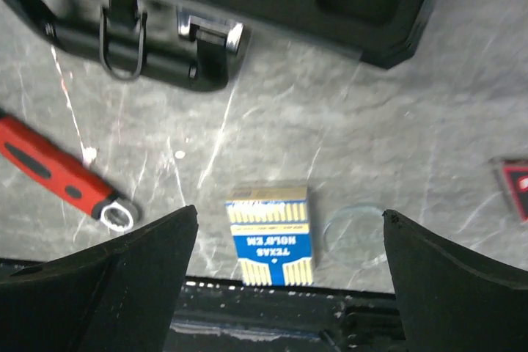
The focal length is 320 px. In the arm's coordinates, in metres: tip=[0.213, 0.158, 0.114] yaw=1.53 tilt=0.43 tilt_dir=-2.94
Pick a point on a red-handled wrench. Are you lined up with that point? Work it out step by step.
Red-handled wrench: pixel (53, 168)
Going straight down, the gripper lands at: (307, 138)
Error right in the picture ≈ -0.206 m
Error up in the picture ≈ -0.025 m
Picture right, in the arm's axes = (cos(yaw), sin(yaw)) = (cos(1.53), sin(1.53)) = (0.041, 0.999)
Picture up, in the arm's axes = (-sin(yaw), cos(yaw)) = (-0.999, 0.041)
Move = error right × picture right + error up × picture up = -0.206 × (0.041, 0.999) + (-0.025) × (-0.999, 0.041) = (0.017, -0.207) m
New position = tip + move = (0.213, 0.158) + (0.017, -0.207) = (0.230, -0.049) m
Length of the move = √(0.017² + (-0.207)²) = 0.208 m
Lined up (within 0.02 m)? 0.208 ≥ 0.02, so no
